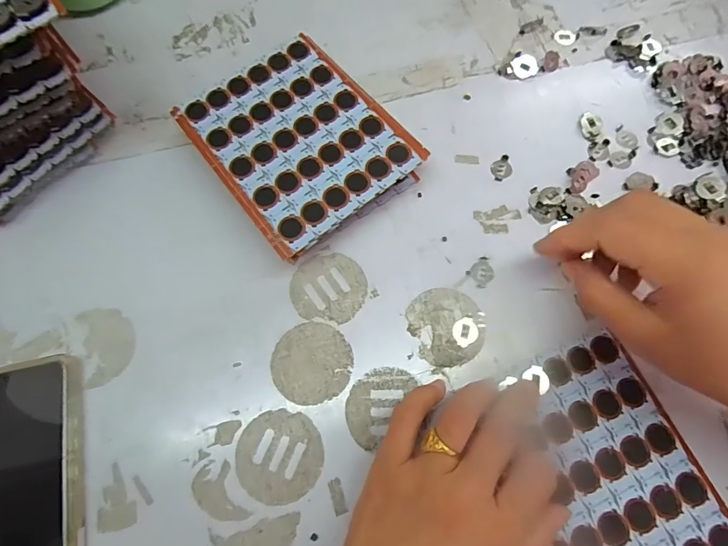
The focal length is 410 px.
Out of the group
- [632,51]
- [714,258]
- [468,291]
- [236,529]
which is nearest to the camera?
[714,258]

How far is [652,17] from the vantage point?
1.206ft

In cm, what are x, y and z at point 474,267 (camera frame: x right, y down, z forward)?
(8.0, -0.4, 29.5)

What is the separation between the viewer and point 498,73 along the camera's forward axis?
354mm

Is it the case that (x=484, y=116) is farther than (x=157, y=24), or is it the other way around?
(x=157, y=24)

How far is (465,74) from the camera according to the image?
0.355 meters

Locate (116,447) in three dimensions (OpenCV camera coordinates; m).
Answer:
(-0.156, 0.110, 0.256)

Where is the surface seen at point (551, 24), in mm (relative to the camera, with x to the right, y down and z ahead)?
(169, -225, 369)

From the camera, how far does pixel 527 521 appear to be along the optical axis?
0.653 feet

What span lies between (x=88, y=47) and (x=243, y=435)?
371mm

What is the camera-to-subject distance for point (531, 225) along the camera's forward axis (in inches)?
11.97

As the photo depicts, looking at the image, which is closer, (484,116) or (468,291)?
(468,291)

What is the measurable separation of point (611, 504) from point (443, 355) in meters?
0.129

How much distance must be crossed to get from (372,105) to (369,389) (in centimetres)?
20.3

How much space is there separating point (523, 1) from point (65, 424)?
1.628ft

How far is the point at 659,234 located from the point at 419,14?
0.986 feet

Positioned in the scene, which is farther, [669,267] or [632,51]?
[632,51]

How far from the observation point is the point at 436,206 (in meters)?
0.312

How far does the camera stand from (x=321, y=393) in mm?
269

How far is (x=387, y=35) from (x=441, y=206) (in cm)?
17.9

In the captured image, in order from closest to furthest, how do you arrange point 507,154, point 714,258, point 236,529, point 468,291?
point 714,258 → point 236,529 → point 468,291 → point 507,154

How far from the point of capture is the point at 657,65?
34.9 cm

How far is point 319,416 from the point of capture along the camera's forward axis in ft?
0.867
